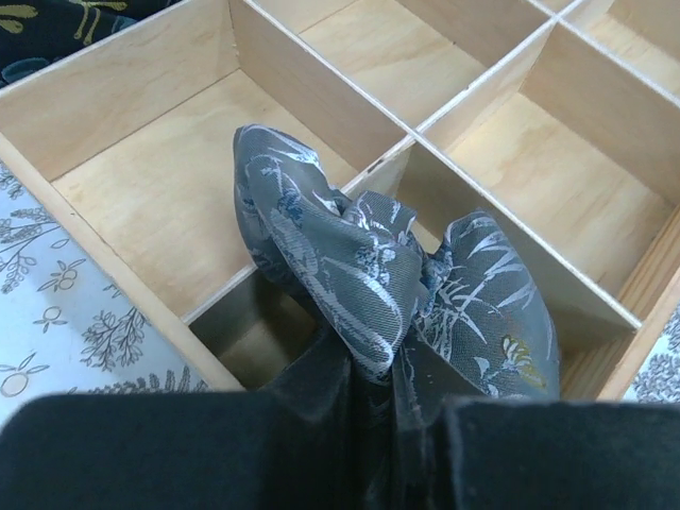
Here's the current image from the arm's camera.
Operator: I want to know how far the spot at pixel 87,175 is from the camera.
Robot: About 19.7 cm
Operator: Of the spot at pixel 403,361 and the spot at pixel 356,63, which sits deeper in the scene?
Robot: The spot at pixel 356,63
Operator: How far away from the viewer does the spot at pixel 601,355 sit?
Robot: About 14.6 cm
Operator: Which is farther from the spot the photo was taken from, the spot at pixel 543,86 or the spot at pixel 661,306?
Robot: The spot at pixel 543,86
